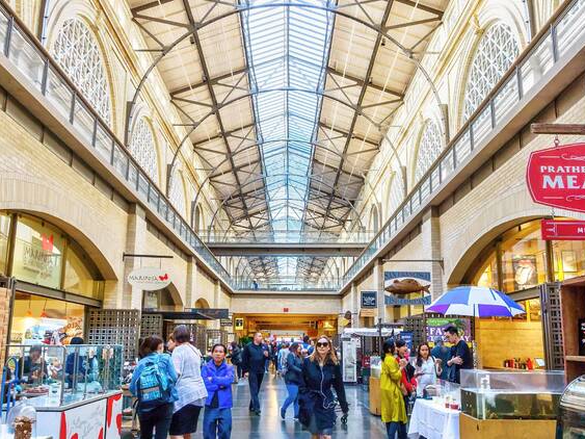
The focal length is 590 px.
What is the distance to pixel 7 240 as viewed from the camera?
34.8ft

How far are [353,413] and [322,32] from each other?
13.3m

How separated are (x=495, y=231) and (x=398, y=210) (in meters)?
8.49

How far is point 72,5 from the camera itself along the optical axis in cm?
1322

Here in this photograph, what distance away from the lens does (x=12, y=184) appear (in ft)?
31.1

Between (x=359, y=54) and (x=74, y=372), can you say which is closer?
(x=74, y=372)

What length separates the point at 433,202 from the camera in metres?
16.4

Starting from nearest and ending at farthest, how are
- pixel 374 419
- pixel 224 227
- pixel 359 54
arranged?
pixel 374 419 → pixel 359 54 → pixel 224 227

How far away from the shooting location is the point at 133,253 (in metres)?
16.2

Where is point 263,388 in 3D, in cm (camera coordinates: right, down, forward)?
(-98, 566, 1982)

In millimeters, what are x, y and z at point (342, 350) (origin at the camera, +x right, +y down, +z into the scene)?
(1725, 4515, 20480)

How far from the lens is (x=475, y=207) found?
13.4m

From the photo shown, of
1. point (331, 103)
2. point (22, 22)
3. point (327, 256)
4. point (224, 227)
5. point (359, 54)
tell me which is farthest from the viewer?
point (224, 227)

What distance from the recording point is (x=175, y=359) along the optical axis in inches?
257

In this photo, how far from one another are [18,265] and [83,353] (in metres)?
5.38

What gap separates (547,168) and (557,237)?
0.73 meters

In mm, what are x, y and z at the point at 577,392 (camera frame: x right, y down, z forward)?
(1662, 1010, 3464)

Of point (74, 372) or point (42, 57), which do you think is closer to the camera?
point (74, 372)

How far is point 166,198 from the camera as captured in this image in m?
20.8

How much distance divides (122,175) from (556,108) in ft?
33.6

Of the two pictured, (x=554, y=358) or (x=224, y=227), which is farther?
(x=224, y=227)

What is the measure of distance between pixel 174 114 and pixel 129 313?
35.7ft

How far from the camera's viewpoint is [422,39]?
18667 mm
